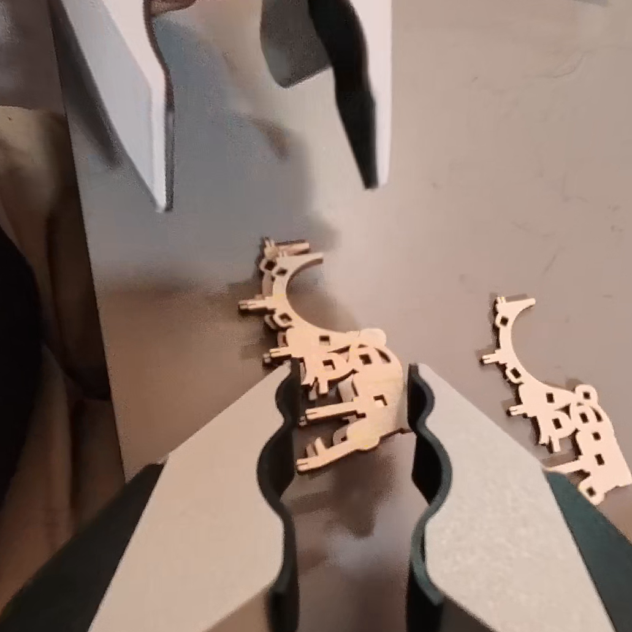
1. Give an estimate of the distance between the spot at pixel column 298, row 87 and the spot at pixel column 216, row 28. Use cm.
4.7 centimetres
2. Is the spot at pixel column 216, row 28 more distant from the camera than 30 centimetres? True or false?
false
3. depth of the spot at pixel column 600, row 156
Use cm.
25.0 centimetres
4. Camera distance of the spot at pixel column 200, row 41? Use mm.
250 millimetres
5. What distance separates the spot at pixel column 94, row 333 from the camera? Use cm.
26.9 centimetres
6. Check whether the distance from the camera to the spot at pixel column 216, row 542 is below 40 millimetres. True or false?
false
